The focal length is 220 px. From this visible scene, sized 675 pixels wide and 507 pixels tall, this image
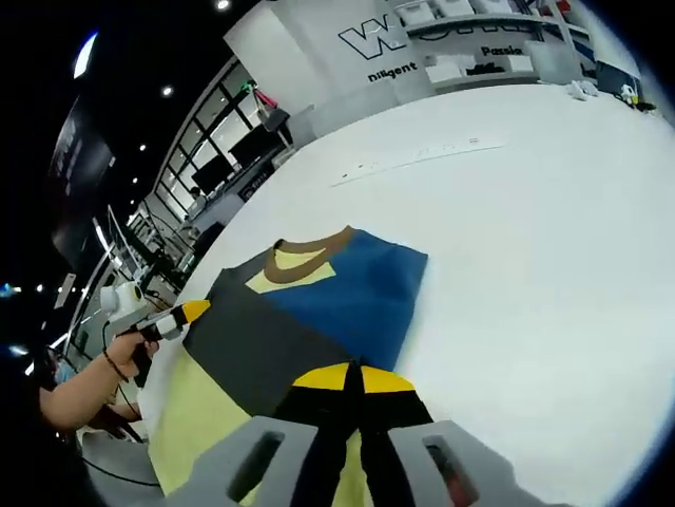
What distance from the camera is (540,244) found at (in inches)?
4.83

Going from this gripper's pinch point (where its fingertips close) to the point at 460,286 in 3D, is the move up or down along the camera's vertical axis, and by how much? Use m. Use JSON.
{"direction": "up", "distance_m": 0.040}

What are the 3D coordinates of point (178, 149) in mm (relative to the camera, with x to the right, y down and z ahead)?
(-3763, -2504, 3261)

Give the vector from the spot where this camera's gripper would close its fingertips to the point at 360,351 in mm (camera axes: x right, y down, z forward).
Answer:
(-6, 1, 9)

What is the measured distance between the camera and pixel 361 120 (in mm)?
778

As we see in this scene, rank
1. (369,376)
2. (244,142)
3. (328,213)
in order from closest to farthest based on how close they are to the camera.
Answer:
(369,376) → (328,213) → (244,142)

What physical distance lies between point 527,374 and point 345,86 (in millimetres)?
2673

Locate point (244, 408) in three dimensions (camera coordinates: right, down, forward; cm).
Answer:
(-9.5, 12.7, 14.9)

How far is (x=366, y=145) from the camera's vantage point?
0.47m

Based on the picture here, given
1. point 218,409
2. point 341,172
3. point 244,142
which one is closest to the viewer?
point 218,409

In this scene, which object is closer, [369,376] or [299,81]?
[369,376]

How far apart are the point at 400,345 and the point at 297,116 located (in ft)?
7.91

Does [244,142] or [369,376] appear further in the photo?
[244,142]

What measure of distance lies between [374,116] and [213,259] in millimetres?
757

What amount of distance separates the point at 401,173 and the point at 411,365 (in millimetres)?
256

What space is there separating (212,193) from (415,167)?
285.9 centimetres

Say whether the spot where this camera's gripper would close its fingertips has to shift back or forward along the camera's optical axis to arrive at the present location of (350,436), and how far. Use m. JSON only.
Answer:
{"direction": "back", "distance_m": 0.022}

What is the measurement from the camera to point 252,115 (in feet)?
8.89

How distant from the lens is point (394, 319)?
0.452ft

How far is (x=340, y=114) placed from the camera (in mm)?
903

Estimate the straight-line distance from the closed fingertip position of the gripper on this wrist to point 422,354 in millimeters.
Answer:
33

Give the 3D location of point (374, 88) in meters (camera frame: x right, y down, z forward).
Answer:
(0.106, -0.793, 0.768)

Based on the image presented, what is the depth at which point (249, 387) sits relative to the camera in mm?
160

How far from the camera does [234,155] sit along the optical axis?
3023mm

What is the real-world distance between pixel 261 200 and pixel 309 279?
0.50 meters

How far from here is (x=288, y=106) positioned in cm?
193.7

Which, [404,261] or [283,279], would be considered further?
[283,279]
